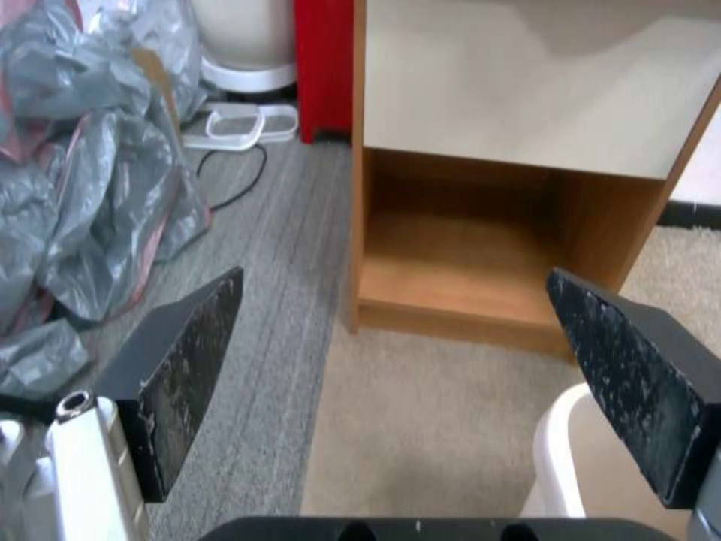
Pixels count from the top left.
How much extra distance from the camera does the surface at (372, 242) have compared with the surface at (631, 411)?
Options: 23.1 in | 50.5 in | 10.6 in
23.1 in

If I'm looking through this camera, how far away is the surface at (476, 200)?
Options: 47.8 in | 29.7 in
29.7 in

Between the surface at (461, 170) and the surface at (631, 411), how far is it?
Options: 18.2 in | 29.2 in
29.2 in

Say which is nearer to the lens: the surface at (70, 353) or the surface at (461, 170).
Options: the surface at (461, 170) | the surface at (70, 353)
the surface at (70, 353)

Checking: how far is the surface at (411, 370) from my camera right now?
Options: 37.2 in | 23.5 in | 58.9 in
23.5 in

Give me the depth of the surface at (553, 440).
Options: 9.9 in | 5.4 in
9.9 in

